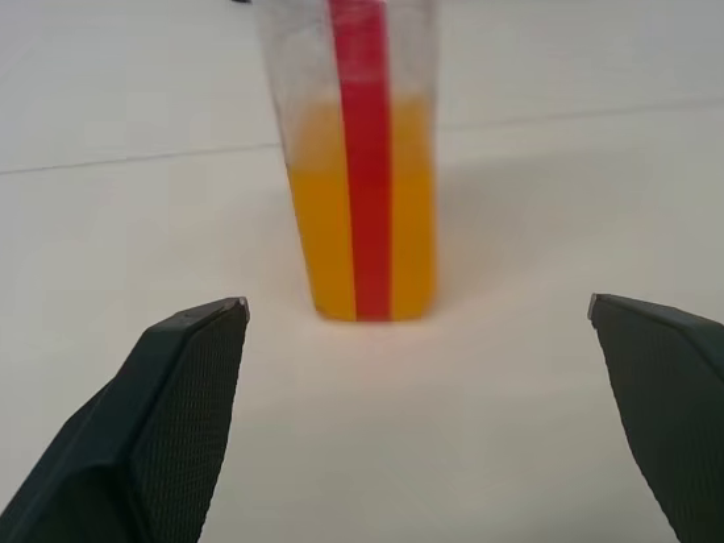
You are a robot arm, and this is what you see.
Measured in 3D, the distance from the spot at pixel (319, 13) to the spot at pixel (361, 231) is 0.06 metres.
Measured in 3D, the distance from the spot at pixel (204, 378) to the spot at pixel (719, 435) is 0.07 metres.
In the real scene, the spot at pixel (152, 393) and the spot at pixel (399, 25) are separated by 0.11 metres, point to point.
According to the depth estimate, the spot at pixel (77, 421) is 0.06 metres from the camera.
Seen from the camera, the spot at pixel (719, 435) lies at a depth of 0.06 metres.
